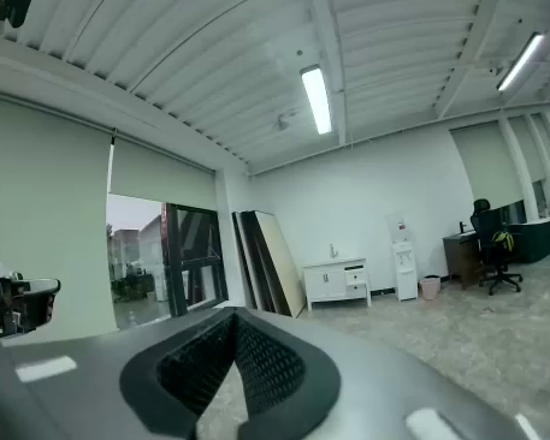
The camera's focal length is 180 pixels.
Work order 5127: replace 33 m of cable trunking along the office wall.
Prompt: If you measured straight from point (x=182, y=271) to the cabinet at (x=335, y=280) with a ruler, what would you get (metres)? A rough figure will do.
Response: 2.3 m.

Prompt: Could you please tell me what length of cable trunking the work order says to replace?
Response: The work order says to replace 33 m of cable trunking.

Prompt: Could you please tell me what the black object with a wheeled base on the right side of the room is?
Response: It is an office chair.

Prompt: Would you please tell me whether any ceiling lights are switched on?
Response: Yes, they are.

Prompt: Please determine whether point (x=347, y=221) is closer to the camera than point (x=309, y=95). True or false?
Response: False.

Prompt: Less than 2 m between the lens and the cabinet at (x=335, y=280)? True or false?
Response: False.

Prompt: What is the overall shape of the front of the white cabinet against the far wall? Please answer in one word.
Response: Rectangular

